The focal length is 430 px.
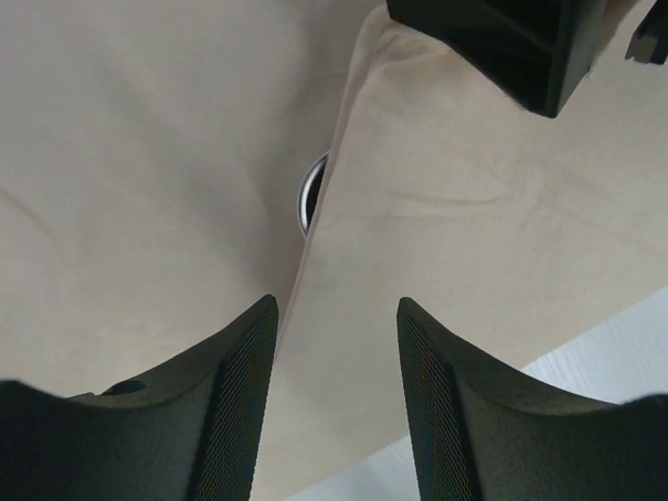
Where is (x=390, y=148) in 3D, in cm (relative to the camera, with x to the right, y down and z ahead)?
(2.7, -4.8, 20.3)

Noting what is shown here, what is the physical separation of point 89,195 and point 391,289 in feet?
0.546

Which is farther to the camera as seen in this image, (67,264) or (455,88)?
(67,264)

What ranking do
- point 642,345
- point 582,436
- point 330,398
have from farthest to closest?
1. point 642,345
2. point 330,398
3. point 582,436

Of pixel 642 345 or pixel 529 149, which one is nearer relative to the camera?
pixel 529 149

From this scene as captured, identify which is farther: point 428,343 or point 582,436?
point 428,343

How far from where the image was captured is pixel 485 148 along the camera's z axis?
8.11 inches

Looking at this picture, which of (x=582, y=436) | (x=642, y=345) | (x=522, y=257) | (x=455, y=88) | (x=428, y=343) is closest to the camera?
(x=582, y=436)

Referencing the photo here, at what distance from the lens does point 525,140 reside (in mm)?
206

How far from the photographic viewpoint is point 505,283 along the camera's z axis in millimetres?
241

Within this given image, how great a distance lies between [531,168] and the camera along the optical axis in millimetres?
213

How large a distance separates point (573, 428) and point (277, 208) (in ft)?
0.672

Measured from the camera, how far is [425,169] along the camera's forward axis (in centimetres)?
20.8

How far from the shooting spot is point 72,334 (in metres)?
0.242

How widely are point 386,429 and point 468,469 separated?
25.0 cm

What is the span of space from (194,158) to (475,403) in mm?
194

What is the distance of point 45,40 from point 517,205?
9.38 inches

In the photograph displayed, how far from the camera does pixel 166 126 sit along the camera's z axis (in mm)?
214

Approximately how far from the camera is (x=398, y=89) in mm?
191

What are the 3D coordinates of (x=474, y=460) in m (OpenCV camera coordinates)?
(0.022, 0.033, 0.067)

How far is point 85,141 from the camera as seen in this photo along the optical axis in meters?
0.211

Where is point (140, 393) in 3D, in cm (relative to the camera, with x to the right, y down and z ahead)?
(-3.2, 2.4, 7.1)

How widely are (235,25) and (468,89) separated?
11.4 centimetres
